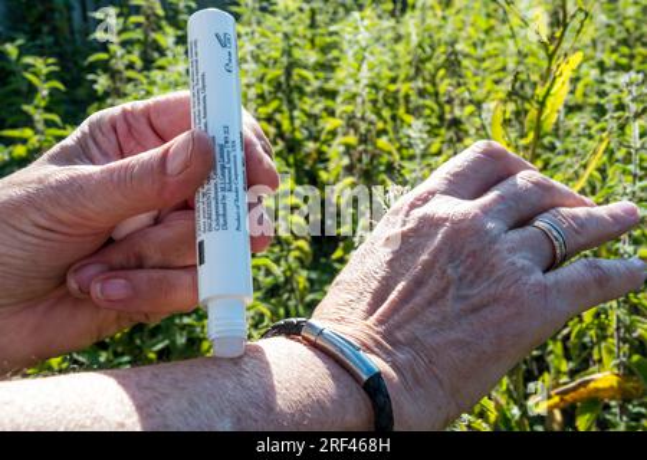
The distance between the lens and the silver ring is 51.2 cm.
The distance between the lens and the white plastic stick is 49.7 cm.
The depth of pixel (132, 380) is 44.7 cm.
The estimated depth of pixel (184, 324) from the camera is 75.3 cm.
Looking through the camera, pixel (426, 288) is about 50.4 cm away.
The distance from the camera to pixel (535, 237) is 51.2 cm.
